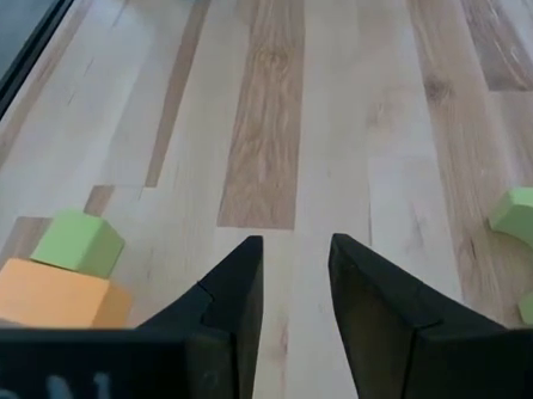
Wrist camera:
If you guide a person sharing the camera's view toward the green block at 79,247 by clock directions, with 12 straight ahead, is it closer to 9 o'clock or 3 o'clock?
9 o'clock
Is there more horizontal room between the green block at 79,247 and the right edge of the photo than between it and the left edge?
Yes
